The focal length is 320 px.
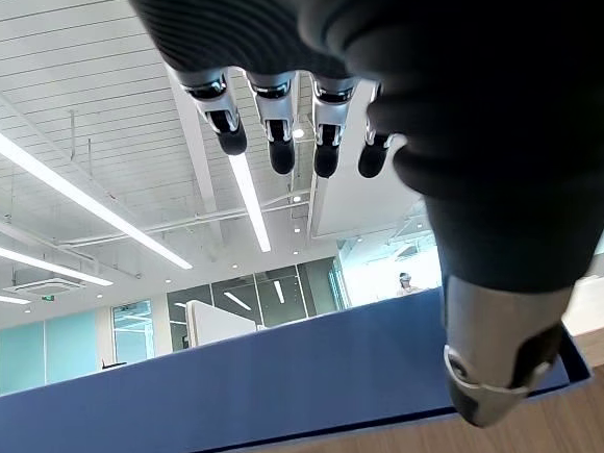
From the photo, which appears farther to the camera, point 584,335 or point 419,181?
point 584,335

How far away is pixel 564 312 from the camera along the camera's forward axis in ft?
0.199

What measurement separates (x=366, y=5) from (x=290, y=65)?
0.133 ft

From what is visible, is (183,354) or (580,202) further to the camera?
(183,354)

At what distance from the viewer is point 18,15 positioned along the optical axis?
1.984 meters

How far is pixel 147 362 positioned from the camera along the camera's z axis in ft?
0.445

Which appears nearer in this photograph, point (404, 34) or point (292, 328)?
point (404, 34)

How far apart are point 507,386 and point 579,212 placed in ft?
0.132

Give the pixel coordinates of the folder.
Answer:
(275,395)

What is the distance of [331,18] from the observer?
0.055 metres

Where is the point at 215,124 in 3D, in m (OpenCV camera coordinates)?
(-0.041, -0.048, 0.158)

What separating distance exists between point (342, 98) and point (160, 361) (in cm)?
13.9

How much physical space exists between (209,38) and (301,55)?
2.2 cm

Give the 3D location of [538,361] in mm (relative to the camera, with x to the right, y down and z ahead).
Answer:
(48, 27, 64)

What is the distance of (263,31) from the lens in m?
0.073

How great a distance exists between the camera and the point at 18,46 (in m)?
2.134

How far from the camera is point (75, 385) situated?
0.140m

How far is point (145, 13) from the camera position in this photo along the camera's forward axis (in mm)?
69
